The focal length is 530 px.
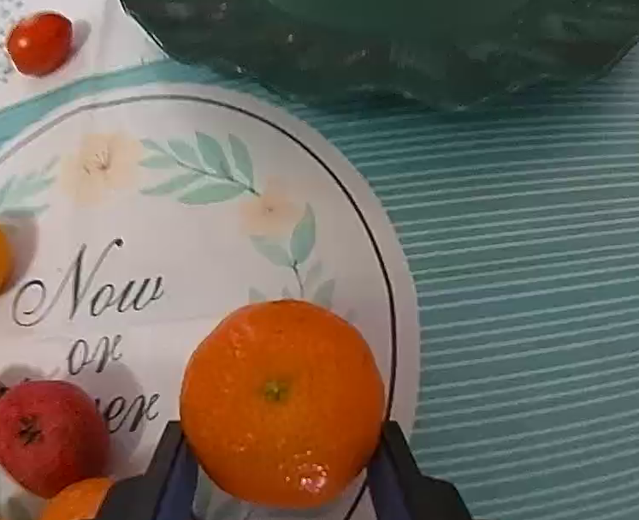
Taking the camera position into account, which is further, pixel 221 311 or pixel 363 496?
pixel 221 311

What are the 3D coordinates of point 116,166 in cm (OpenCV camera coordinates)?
(-7.2, -3.4, 17.5)

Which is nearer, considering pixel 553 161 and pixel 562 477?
pixel 562 477

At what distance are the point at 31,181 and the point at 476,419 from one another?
176 mm

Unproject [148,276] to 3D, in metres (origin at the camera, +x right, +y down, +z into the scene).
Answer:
(-0.053, 0.005, 0.158)

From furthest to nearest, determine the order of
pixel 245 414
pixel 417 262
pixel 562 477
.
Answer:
1. pixel 417 262
2. pixel 562 477
3. pixel 245 414

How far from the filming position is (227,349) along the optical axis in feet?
0.353

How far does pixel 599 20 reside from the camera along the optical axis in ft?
0.507

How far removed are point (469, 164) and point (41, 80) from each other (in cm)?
18.1

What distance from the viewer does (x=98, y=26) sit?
207mm

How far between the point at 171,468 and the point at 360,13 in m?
0.168

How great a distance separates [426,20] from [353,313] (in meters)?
0.113

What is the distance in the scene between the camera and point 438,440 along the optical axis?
0.131 meters

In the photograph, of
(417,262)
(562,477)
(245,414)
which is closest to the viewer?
(245,414)

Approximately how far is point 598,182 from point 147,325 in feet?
0.496

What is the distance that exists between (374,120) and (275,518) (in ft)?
0.415

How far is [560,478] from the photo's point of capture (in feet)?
0.404

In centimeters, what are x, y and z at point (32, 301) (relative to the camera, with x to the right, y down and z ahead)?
(-9.7, 1.3, 15.9)

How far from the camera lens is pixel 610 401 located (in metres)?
0.129

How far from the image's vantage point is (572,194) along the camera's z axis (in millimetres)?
153

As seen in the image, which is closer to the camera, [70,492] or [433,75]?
[70,492]

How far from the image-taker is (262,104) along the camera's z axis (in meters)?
0.178

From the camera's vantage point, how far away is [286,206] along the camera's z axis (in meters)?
0.161
